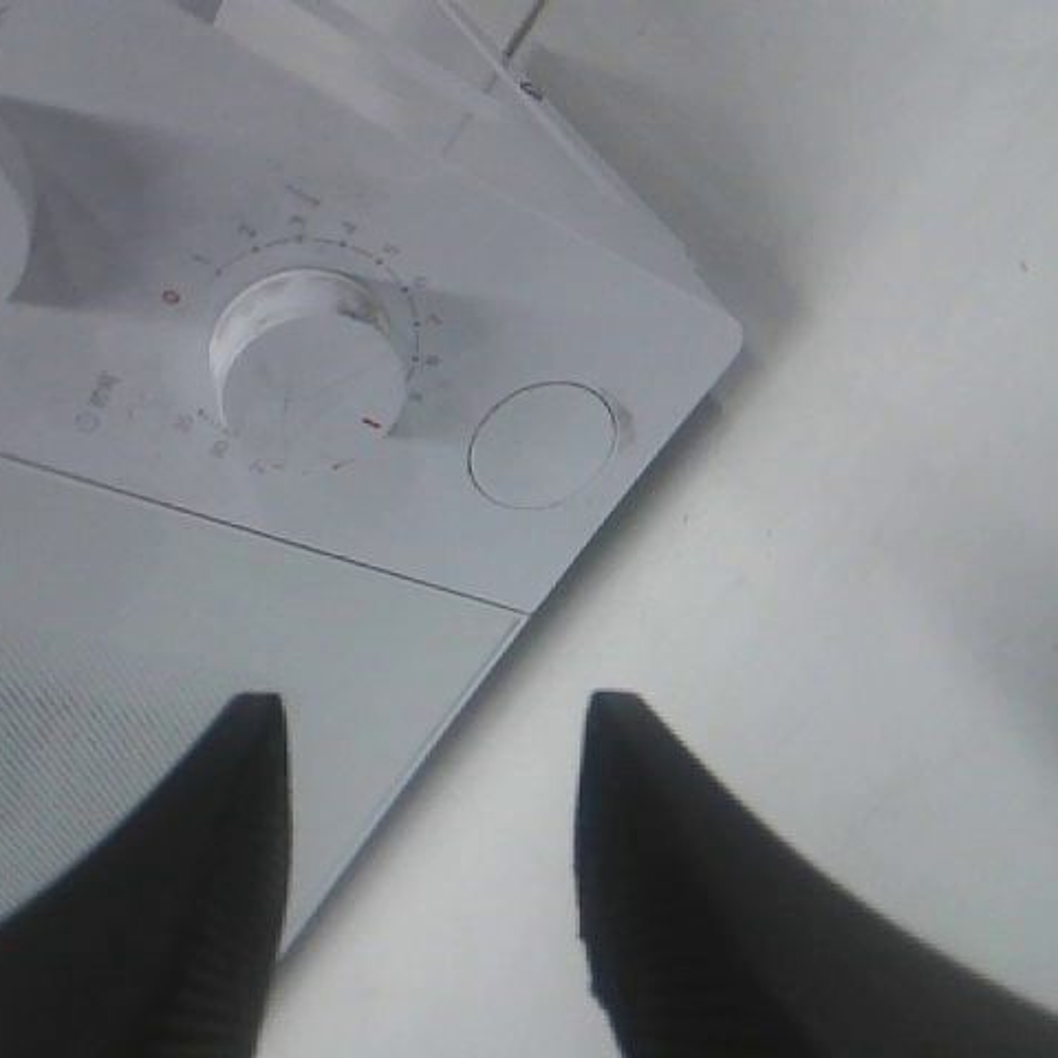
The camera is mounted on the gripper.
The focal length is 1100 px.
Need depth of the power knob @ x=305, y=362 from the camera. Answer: 8.1 in.
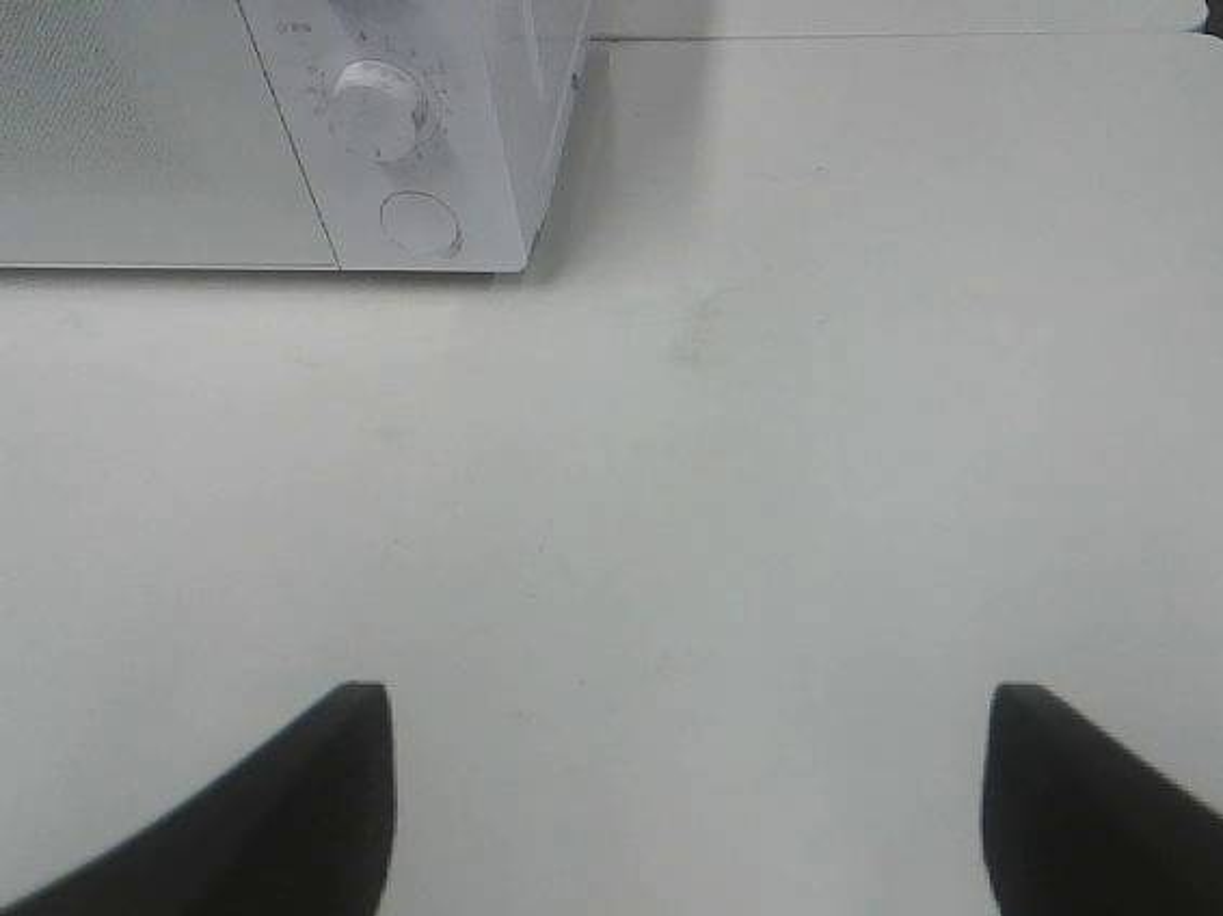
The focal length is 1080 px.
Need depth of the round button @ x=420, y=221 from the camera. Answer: 19.7 in.
